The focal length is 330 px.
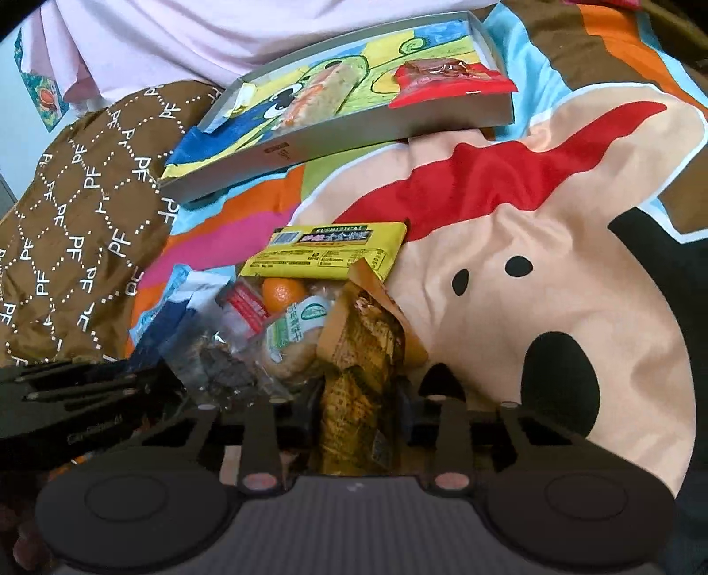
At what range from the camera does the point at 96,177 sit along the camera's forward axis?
1.059 ft

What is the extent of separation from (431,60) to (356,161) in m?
0.12

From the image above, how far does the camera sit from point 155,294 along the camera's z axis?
0.28m

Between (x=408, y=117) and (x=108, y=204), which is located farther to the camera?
(x=108, y=204)

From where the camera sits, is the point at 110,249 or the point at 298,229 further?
the point at 110,249

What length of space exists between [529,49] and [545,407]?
0.943 ft

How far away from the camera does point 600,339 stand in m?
0.10

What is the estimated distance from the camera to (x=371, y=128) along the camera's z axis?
0.21 meters

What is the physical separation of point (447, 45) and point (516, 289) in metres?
0.33

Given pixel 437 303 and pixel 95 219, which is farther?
pixel 95 219

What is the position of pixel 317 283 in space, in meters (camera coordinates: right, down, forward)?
(-0.024, -0.015, 0.205)

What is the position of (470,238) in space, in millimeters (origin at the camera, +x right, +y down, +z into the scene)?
(63, -38, 174)

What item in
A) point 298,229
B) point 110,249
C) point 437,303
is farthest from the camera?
point 110,249

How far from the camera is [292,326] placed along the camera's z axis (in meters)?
0.19

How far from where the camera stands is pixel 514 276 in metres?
0.15

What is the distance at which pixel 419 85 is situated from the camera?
18.0 centimetres

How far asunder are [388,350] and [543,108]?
208 millimetres

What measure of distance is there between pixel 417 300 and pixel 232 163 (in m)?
0.21

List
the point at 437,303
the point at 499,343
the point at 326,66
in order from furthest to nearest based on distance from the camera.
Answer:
the point at 326,66 → the point at 437,303 → the point at 499,343

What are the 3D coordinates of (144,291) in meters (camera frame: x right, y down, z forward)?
(-0.219, -0.016, 0.288)

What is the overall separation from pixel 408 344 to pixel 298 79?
412 millimetres

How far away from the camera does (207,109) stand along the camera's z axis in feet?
1.22

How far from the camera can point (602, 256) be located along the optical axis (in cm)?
11.5
